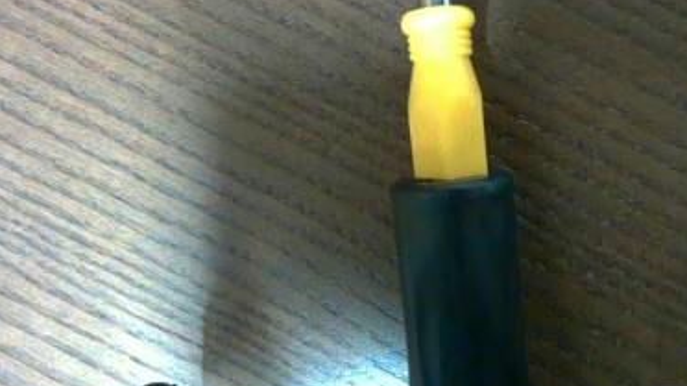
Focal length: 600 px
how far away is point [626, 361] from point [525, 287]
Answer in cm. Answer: 2.1
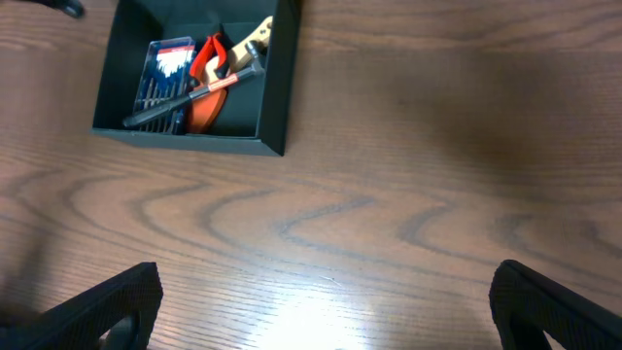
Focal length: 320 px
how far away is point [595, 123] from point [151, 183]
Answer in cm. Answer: 50.1
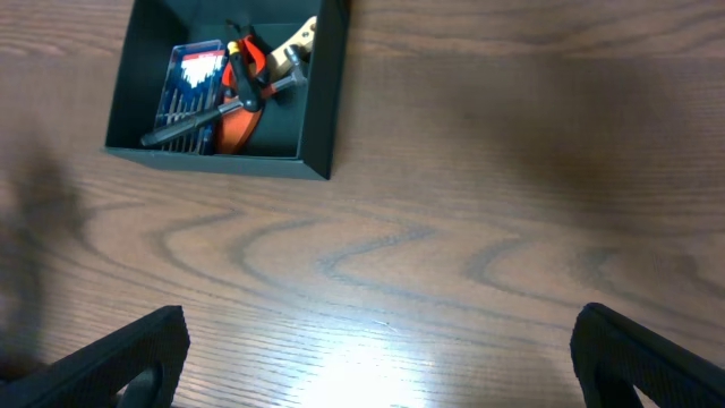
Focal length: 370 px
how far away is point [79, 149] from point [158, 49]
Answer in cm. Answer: 16.3
